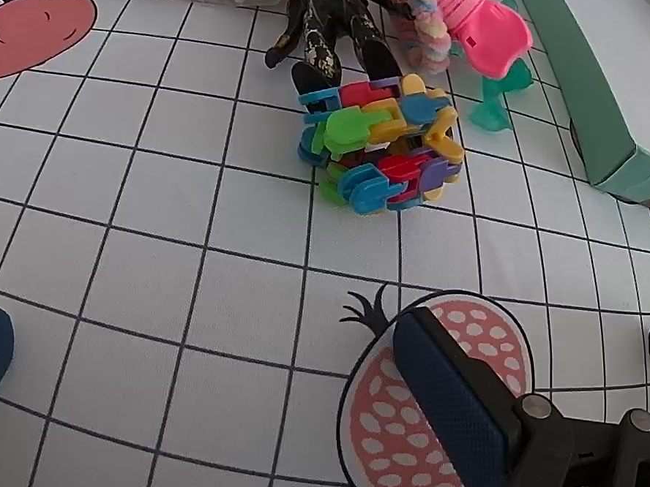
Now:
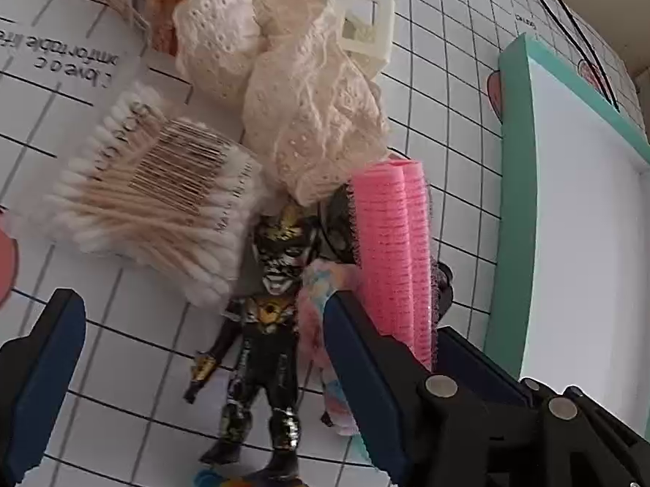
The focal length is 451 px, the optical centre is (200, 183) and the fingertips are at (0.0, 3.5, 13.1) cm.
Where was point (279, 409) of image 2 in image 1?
[355, 17]
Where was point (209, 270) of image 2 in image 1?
out of view
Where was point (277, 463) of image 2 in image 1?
[372, 61]
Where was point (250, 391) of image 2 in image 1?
[329, 34]
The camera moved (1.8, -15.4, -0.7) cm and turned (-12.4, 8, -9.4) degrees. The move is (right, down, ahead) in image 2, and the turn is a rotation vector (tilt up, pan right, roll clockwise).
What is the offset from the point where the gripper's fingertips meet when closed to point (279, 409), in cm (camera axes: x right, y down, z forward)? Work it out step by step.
Match in image 1: (355, 17)
Lens distortion: too large to triangulate
Depth by eye ≈ 13.9 cm
Right of the camera ≈ 2.7 cm
Down from the camera ≈ 7.8 cm
From the fingertips = (right, down, depth) − fingertips = (2.7, 7.8, 13.9) − (0.0, 3.5, 13.1) = (2.7, 4.3, 0.8) cm
Is that point where the fingertips would close? no
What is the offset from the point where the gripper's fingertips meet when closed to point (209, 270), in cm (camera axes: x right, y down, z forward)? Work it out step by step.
Match in image 1: out of view, so can't triangulate
Depth by eye ≈ 15.4 cm
Right of the camera = (x − centre x) × depth ÷ focal length = (209 − 200) × 15.4 ÷ 451 = 0.3 cm
Down from the camera = (y − centre y) × depth ÷ focal length = (270 − 183) × 15.4 ÷ 451 = 3.0 cm
From the fingertips = (right, down, depth) − fingertips = (0.3, 3.0, 15.4) − (0.0, 3.5, 13.1) = (0.3, -0.5, 2.3) cm
Is that point where the fingertips would close? no
